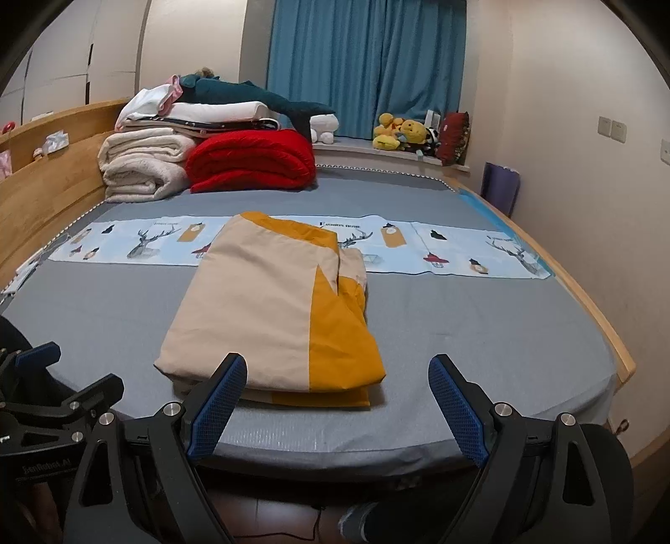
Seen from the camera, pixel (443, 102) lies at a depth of 1.66 m.
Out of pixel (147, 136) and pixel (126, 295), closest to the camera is pixel (126, 295).
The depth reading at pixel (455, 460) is 0.27 m.
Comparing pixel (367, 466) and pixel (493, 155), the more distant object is pixel (493, 155).
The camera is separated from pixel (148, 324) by 0.40 m.
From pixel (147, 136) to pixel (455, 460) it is 1.52 m.
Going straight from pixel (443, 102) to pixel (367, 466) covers 2.42 m.
